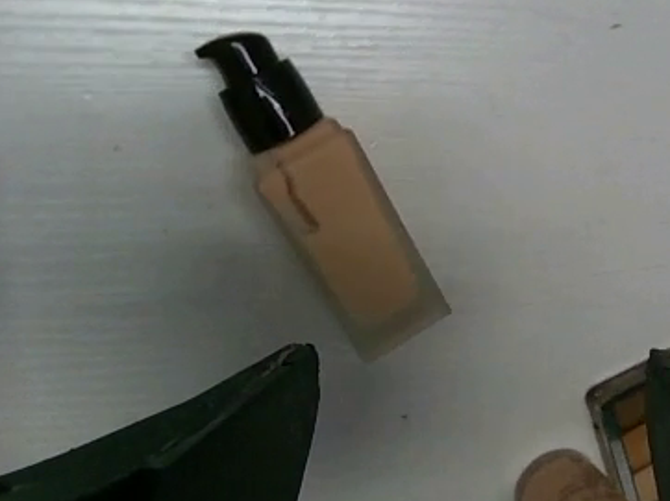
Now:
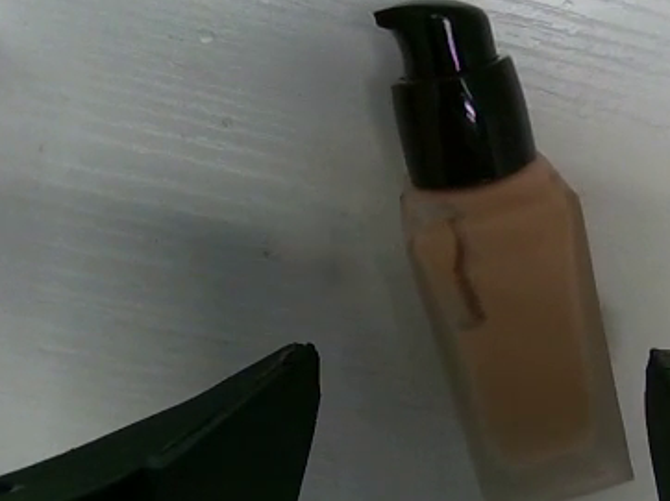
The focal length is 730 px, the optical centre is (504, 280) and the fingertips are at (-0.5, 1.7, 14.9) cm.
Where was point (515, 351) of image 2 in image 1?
[345, 240]
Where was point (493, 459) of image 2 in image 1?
[355, 321]
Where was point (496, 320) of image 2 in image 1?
[326, 224]
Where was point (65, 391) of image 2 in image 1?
[48, 367]
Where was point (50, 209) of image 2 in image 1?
[8, 236]
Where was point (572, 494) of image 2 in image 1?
[415, 331]
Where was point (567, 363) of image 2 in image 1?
[381, 241]
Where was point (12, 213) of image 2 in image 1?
out of view
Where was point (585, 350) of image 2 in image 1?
[391, 233]
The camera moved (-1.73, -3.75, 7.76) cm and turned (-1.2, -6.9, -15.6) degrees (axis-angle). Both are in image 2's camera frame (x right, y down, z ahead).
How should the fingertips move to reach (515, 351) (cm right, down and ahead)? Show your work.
In image 1: (345, 240)
Lens distortion: small
Without the rotation = (345, 240) rotated by (1.2, 6.9, 15.6) degrees = (452, 197)
Disparity in y = 197 - 351 = -154 px
Pixels from centre = 197 - 280 = -83 px
Depth = (focal length * move down - pixels from centre * move ahead) / disparity = (730 * (-3.75) - (-83) * 7.76) / (-154) = (-2737.5 - (-644.08)) / (-154) = -2093.42 / (-154) = 13.6 cm
Right of the camera = (x - centre x) * depth / focal length = (515 - 504) * 13.6 / 730 = 0.2 cm
Down from the camera = (y - centre y) * depth / focal length = (351 - 280) * 13.6 / 730 = 1.3 cm
Offset = (right, down, depth) - fingertips = (0.2, 1.3, 13.6) - (-0.5, 1.7, 14.9) = (0.7, -0.4, -1.3) cm
Would closing now pinch that exact spot? maybe
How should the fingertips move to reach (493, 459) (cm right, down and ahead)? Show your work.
In image 1: (355, 321)
Lens distortion: small
Without the rotation = (355, 321) rotated by (1.2, 6.9, 15.6) degrees = (440, 276)
Disparity in y = 276 - 459 = -183 px
Pixels from centre = 276 - 280 = -4 px
Depth = (focal length * move down - pixels from centre * move ahead) / disparity = (730 * (-3.75) - (-4) * 7.76) / (-183) = (-2737.5 - (-31.04)) / (-183) = -2706.46 / (-183) = 14.8 cm
Right of the camera = (x - centre x) * depth / focal length = (493 - 504) * 14.8 / 730 = -0.2 cm
Down from the camera = (y - centre y) * depth / focal length = (459 - 280) * 14.8 / 730 = 3.6 cm
Offset = (right, down, depth) - fingertips = (-0.2, 3.6, 14.8) - (-0.5, 1.7, 14.9) = (0.3, 1.9, -0.1) cm
Would closing now pinch that exact spot? maybe
